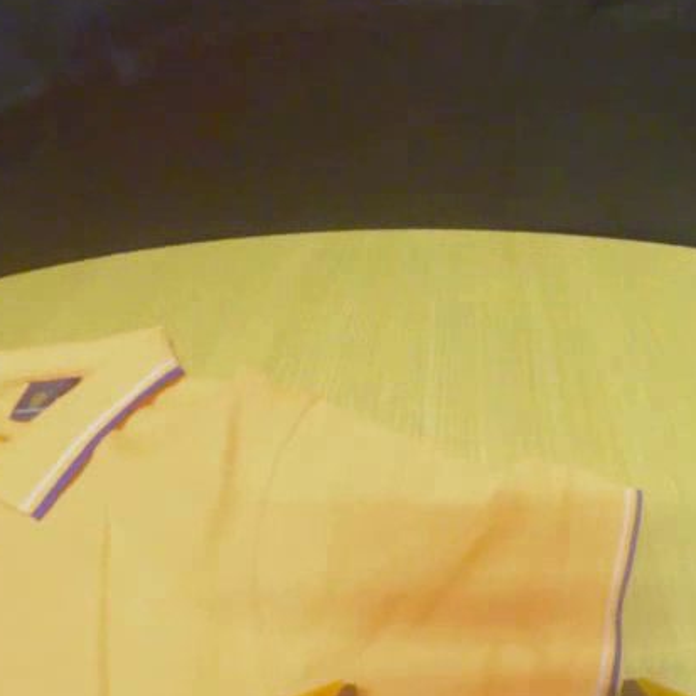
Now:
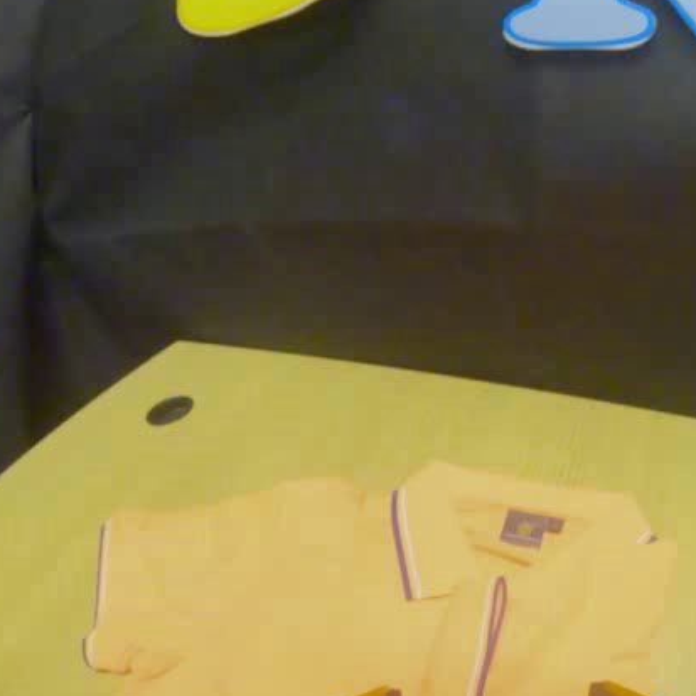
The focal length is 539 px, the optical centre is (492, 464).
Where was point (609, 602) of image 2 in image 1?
[68, 467]
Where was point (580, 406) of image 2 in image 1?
[152, 257]
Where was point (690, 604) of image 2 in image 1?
[178, 450]
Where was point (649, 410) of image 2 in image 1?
[232, 240]
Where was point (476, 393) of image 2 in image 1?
[56, 276]
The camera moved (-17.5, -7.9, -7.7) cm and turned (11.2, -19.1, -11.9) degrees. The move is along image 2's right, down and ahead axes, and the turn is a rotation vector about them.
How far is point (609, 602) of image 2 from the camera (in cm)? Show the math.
Same point in image 1: (68, 467)
Lens distortion: too large to triangulate
Depth by eye ≈ 29.3 cm
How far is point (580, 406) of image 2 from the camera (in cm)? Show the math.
Same point in image 1: (152, 257)
Lens distortion: too large to triangulate
Depth by eye ≈ 47.6 cm
